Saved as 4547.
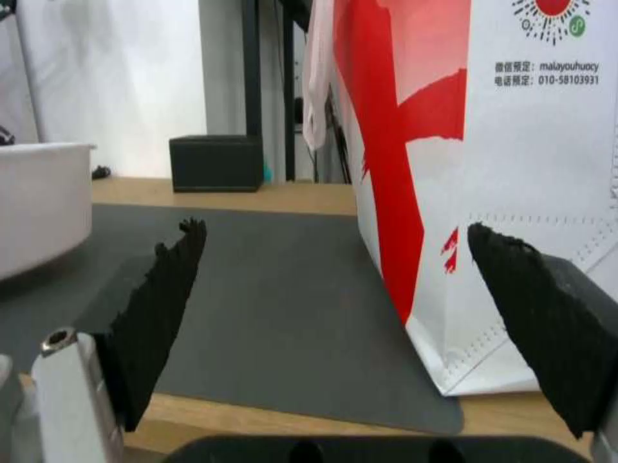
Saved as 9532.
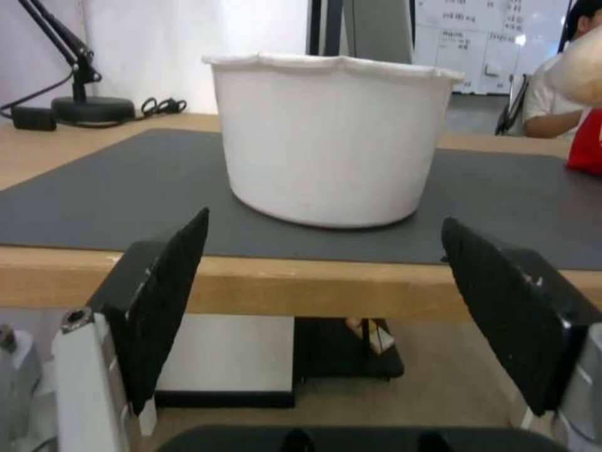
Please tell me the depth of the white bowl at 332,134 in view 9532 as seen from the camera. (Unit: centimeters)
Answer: 21.5 cm or so.
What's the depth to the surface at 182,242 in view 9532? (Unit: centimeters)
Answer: That's 10.4 cm.
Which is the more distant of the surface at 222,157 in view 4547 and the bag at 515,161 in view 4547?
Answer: The surface at 222,157 in view 4547 is farther.
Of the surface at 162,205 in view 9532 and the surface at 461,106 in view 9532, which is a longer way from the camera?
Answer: The farther one is the surface at 461,106 in view 9532.
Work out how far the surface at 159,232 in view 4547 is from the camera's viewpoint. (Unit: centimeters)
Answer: Around 52.1 cm.
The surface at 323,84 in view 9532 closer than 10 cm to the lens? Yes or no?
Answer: no
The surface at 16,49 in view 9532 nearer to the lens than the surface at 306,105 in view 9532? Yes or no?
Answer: no
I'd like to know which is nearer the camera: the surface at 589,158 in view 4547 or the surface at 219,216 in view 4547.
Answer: The surface at 589,158 in view 4547 is closer.
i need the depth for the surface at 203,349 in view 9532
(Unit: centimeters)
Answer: Roughly 103.1 cm.
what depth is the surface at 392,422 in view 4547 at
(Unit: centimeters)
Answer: That's 20.4 cm.
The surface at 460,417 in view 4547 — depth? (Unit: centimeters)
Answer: 20.6 cm.
